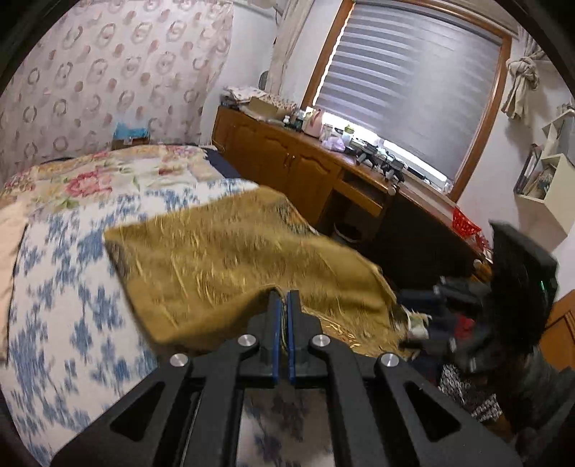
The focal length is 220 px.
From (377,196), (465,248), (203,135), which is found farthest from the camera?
(203,135)

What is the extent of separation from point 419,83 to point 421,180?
748 mm

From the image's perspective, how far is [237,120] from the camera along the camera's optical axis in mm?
1766

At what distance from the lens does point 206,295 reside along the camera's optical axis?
0.211m

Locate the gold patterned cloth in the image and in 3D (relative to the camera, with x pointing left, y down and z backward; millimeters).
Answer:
[229,258], at (71, 26, -274)

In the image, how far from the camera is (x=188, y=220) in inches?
11.64

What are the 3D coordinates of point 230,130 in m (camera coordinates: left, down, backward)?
(0.512, -1.014, -1.854)

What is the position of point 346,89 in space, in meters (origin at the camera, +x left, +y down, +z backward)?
(-0.513, -1.246, -1.489)

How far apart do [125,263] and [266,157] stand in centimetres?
155.9

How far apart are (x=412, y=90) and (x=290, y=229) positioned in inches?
63.24

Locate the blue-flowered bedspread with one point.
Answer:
(61,287)

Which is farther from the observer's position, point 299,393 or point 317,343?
point 299,393

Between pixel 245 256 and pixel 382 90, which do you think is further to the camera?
pixel 382 90

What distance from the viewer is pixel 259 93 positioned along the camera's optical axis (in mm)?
1749

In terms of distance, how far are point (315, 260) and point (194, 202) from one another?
24.4cm

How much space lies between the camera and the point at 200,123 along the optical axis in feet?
6.048

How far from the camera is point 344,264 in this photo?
0.291 meters

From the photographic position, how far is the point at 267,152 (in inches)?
63.35

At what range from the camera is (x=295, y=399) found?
0.178 meters
